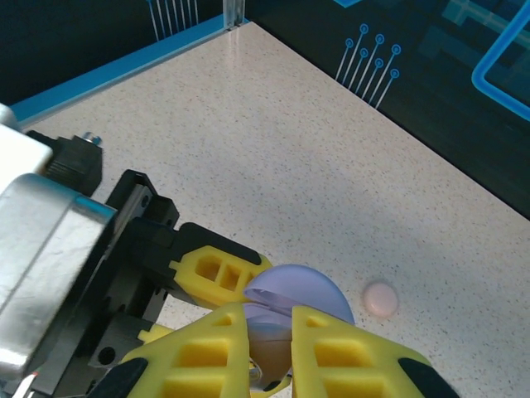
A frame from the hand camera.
Thinking about the small round pink case @ (381, 298), would the case lid need to go farther away from the camera or closer to the camera to end up in the same spot?
A) farther B) closer
A
Looking at the gripper camera image, is the small round pink case @ (381, 298) narrower than 2 centimetres?
A) Yes B) No
B
Centring the small round pink case @ (381, 298) horizontally in the frame: does it need to travel right or left?
A) left B) right
A
